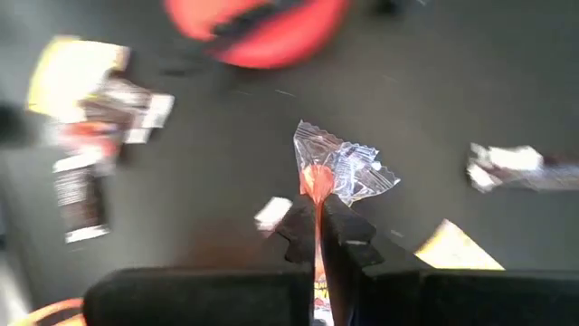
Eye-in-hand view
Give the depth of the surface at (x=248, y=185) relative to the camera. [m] 0.254 m
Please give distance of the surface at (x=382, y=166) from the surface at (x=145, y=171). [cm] 21.2 cm
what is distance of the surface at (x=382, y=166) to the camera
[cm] 23.3 cm
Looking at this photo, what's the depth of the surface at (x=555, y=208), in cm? 21.2 cm
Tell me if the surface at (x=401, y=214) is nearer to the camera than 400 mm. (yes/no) yes
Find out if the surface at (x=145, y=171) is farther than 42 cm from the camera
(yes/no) no
